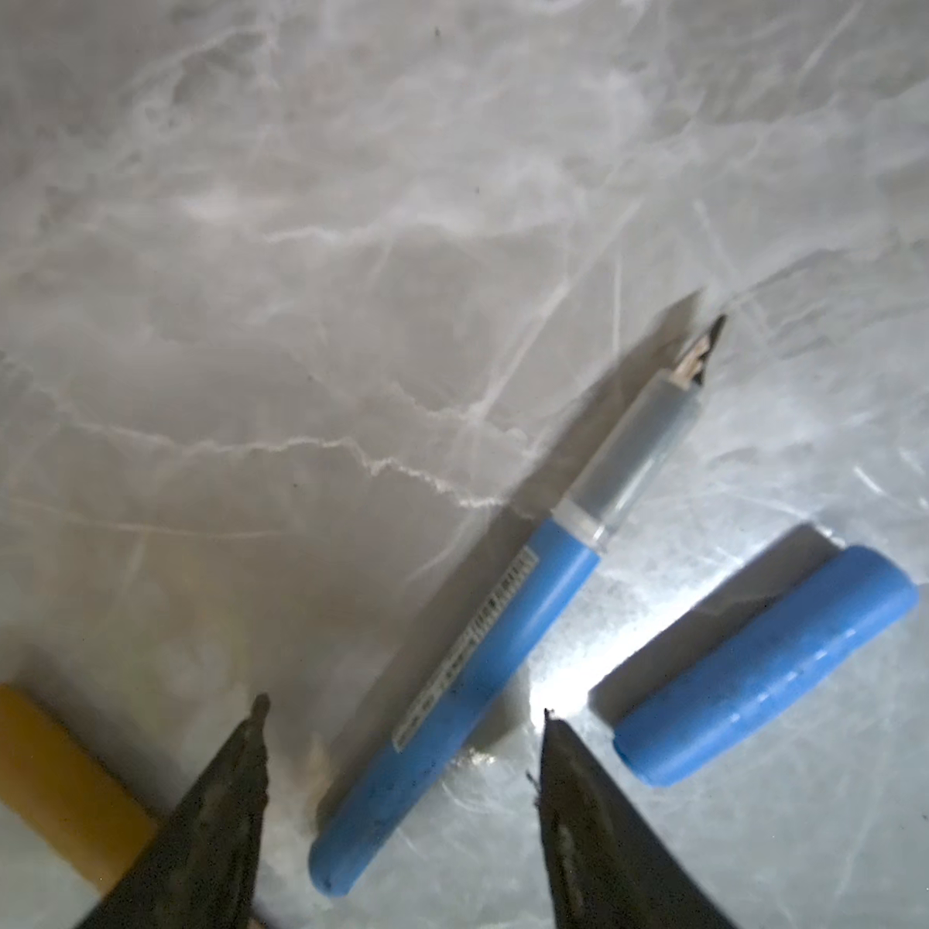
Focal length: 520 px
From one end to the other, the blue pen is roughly 11.9 centimetres.
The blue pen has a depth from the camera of 9.4 centimetres.
